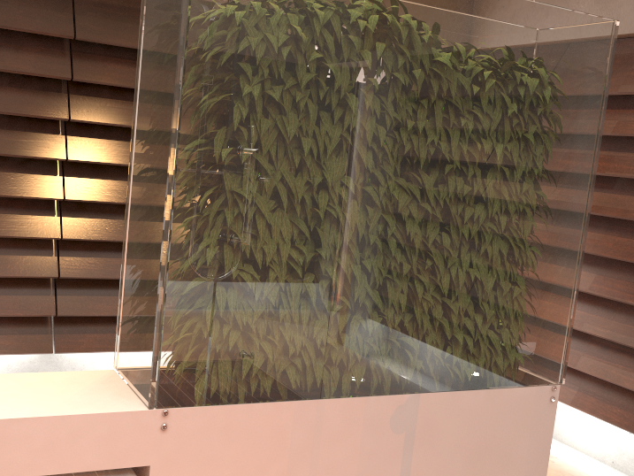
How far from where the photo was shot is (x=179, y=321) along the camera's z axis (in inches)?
77.8

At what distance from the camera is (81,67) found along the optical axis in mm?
3677

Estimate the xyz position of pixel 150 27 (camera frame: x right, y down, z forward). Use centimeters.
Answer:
(-44, -56, 207)

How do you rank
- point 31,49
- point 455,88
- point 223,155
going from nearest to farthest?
point 223,155 → point 455,88 → point 31,49

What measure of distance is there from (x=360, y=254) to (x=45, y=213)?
208 centimetres

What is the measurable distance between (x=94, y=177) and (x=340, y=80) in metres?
2.07

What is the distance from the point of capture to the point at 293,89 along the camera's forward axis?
6.68ft

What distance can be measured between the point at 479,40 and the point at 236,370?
1.17m

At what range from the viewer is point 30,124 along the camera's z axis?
12.0 feet

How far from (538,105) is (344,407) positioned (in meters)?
1.09

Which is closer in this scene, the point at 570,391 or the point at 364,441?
the point at 364,441

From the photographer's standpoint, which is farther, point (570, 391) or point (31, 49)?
point (570, 391)

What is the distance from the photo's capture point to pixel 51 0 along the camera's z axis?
362cm

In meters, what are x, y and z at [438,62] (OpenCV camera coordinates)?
(0.34, -0.50, 2.24)

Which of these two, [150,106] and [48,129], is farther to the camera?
[48,129]

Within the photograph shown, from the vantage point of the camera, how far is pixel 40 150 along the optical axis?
11.9ft

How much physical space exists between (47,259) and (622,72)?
113 inches

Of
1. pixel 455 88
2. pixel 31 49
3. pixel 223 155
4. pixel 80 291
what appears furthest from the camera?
pixel 80 291

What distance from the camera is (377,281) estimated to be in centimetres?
225

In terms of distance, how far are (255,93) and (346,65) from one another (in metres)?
0.28

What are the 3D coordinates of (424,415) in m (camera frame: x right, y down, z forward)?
(0.33, 0.54, 2.41)

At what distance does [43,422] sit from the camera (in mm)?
1846

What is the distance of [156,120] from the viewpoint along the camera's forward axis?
6.57ft
